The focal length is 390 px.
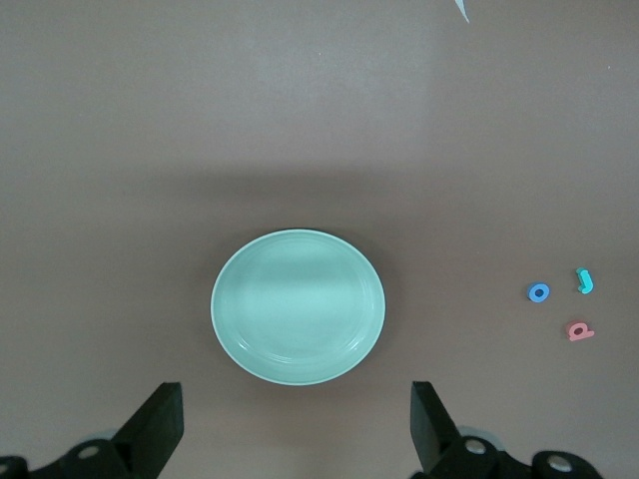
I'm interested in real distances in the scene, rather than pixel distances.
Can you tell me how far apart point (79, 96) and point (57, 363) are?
32.3 centimetres

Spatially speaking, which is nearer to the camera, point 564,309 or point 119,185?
point 119,185

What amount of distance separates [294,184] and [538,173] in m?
0.274

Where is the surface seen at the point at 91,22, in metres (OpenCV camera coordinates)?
(-0.221, -0.212, 0.366)

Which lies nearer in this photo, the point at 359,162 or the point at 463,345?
the point at 359,162

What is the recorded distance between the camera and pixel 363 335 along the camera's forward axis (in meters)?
0.464

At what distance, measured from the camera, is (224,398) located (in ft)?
1.653

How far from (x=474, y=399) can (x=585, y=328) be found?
0.170 metres

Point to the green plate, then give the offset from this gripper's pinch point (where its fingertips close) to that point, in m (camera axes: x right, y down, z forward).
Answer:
(298, 306), offset (-0.019, 0.013, 0.297)

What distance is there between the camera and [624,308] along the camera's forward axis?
1.613ft

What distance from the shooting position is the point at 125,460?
110 millimetres

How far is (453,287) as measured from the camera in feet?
1.543

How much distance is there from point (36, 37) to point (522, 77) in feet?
1.587

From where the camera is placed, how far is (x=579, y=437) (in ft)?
1.818

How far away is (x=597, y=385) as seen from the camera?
527 mm

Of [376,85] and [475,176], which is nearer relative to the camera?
[376,85]

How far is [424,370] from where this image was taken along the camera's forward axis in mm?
505

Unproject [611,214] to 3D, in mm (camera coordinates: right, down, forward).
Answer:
(340, -35, 451)
